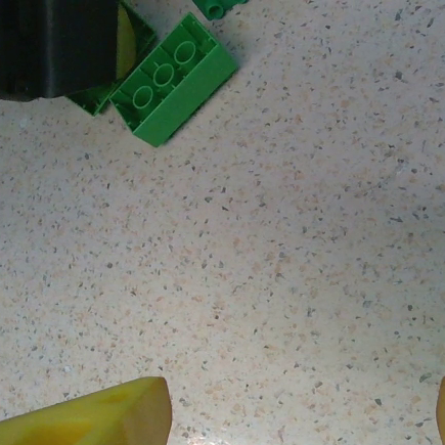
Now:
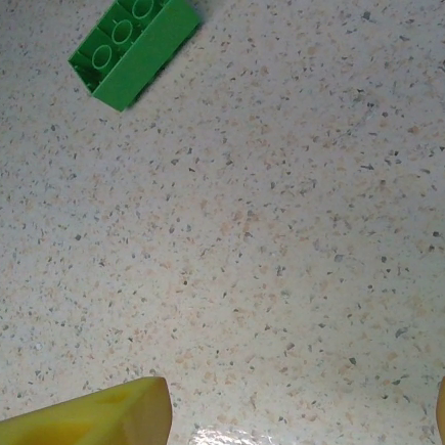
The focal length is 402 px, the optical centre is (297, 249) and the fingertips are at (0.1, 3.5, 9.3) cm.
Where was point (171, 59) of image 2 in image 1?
[208, 100]
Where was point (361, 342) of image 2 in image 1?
[387, 384]
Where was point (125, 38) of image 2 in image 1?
[166, 81]
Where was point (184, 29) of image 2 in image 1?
[221, 74]
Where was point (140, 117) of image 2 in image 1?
[175, 153]
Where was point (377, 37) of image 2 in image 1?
[409, 97]
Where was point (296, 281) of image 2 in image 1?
[325, 323]
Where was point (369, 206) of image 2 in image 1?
[397, 256]
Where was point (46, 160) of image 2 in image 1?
[79, 187]
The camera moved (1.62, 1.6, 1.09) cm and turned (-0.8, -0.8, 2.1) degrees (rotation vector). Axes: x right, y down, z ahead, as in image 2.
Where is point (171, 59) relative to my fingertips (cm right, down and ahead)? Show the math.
Same point in image 1: (208, 100)
Lens distortion: small
Without the rotation = (208, 100) rotated by (0.8, 0.8, -2.1) degrees = (208, 97)
Disparity in y = 97 - 59 = 38 px
Pixels from centre = 97 - 249 = -152 px
Depth = (focal length * move down - pixels from centre * move ahead) / disparity = (402 * 1.6 - (-152) * 1.09) / 38 = (643.2 - (-165.68)) / 38 = 808.88 / 38 = 21.3 cm
Right of the camera = (x - centre x) * depth / focal length = (171 - 297) * 21.3 / 402 = -6.7 cm
Down from the camera = (y - centre y) * depth / focal length = (59 - 249) * 21.3 / 402 = -10.1 cm
From the fingertips = (right, down, depth) - fingertips = (-6.7, -10.1, 21.3) - (0.1, 3.5, 9.3) = (-6.8, -13.6, 12.0) cm
Would closing now pinch that exact spot? no
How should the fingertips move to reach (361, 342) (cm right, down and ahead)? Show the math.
Same point in image 1: (387, 384)
Lens distortion: small
Without the rotation = (387, 384) rotated by (0.8, 0.8, -2.1) degrees = (397, 375)
Disparity in x = 397 - 361 = 36 px
Pixels from centre = 397 - 297 = 100 px
Depth = (focal length * move right - pixels from centre * move ahead) / disparity = (402 * 1.62 - 100 * 1.09) / 36 = (651.24 - 109) / 36 = 542.24 / 36 = 15.1 cm
Right of the camera = (x - centre x) * depth / focal length = (361 - 297) * 15.1 / 402 = 2.4 cm
Down from the camera = (y - centre y) * depth / focal length = (342 - 249) * 15.1 / 402 = 3.5 cm
From the fingertips = (right, down, depth) - fingertips = (2.4, 3.5, 15.1) - (0.1, 3.5, 9.3) = (2.3, 0.0, 5.8) cm
Would closing now pinch that exact spot? no
